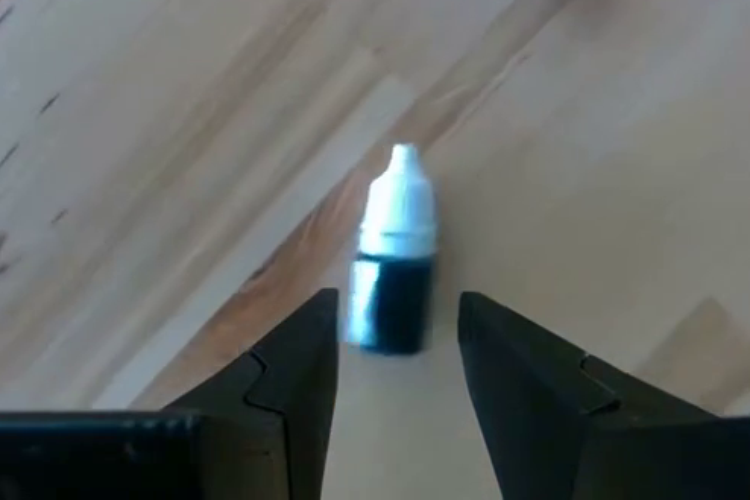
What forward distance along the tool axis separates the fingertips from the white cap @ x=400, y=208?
0.9 cm
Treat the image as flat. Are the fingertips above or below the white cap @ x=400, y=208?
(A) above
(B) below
(B) below
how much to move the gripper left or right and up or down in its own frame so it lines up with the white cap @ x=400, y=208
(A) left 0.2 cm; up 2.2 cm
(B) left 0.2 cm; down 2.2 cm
(A) left 0.2 cm; up 2.2 cm
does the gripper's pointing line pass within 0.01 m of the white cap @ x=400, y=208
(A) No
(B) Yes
(A) No
